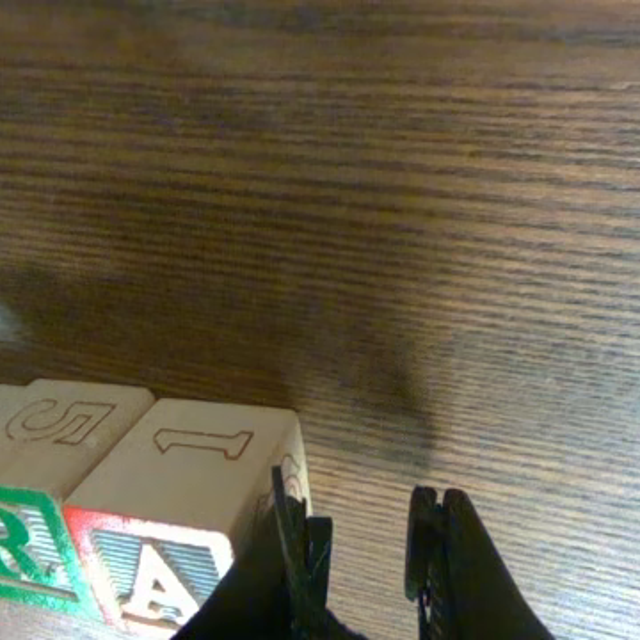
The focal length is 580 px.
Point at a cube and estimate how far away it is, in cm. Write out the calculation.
Location: (166, 507)
Endpoints: (94, 592), (271, 409)
Size in pixels = sqrt((271 - 94)**2 + (592 - 409)**2) = 255 px
True size ~ 4.2 cm
Depth = focal length * true size / size in pixels = 580 * 4.2 / 255 = 9.6 cm
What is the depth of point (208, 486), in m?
0.091
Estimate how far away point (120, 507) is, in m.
0.088
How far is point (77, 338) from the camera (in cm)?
11.6
